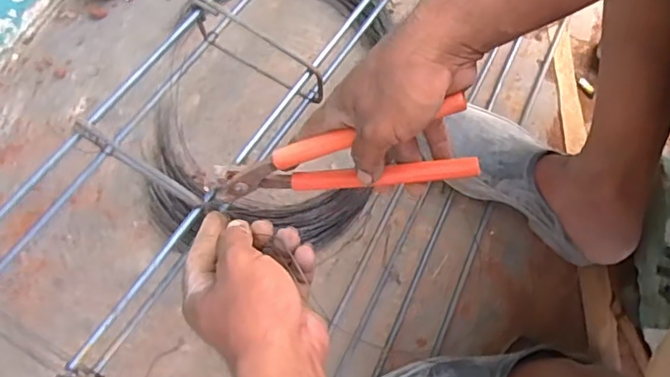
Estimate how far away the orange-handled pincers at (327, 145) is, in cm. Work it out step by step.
Edge pixels: (210, 187), (465, 100)
Actual size ≈ 21.1 cm
Apparent size = √((465 − 210)² + (187 − 100)²) = 269 px
Focal length ≈ 550 px
Depth = focal length × actual size / apparent size = 550 × 21.1 / 269 = 43.1 cm
